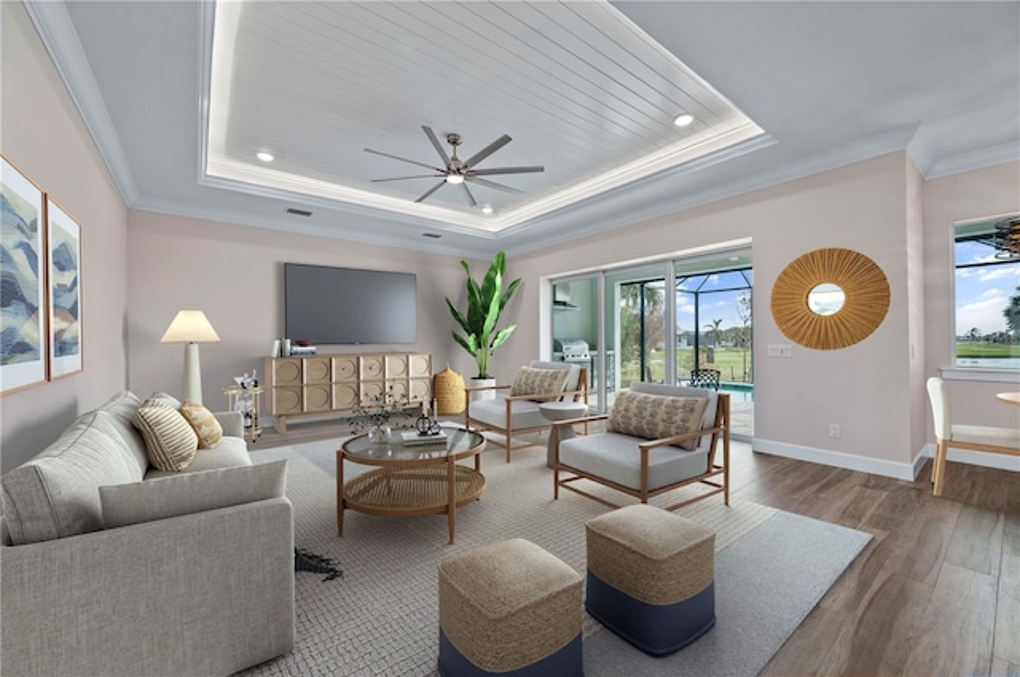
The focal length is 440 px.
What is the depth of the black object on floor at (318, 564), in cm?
220.7
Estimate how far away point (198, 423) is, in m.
2.822
